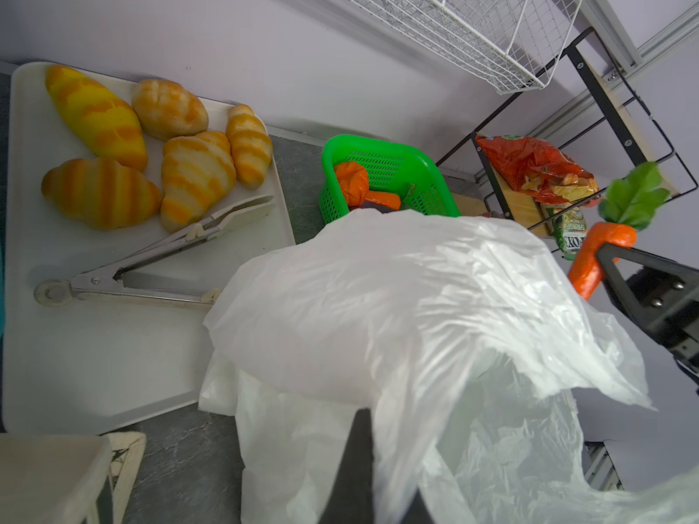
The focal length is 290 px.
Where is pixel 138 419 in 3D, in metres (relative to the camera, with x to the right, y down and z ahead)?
(-0.191, 0.134, 0.285)

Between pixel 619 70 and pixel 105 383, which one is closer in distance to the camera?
pixel 105 383

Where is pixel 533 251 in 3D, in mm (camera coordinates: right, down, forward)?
(74, -4, 113)

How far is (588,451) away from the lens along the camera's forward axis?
67.8 centimetres

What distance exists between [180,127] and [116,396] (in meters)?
0.29

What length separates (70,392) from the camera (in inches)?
10.58

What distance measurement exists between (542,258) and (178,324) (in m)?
0.34

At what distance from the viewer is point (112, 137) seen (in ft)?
1.11

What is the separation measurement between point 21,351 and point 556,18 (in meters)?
0.80

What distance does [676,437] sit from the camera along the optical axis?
58.7 centimetres

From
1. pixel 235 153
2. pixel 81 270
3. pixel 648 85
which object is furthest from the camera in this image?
pixel 648 85

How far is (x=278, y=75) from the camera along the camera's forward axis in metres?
0.45

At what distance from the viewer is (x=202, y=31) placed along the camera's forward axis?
0.38 meters

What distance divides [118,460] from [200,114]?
0.36 meters

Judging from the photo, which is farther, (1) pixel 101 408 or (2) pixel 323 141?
(2) pixel 323 141

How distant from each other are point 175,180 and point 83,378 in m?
0.20

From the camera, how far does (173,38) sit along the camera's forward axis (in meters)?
0.38

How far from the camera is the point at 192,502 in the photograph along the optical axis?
0.28 m

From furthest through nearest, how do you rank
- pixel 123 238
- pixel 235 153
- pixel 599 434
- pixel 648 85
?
pixel 599 434 → pixel 648 85 → pixel 235 153 → pixel 123 238

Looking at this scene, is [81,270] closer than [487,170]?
Yes

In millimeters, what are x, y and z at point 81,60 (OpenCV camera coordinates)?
(-318, -226, 373)

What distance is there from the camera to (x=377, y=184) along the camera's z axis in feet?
1.86

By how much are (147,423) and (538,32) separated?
2.498 ft
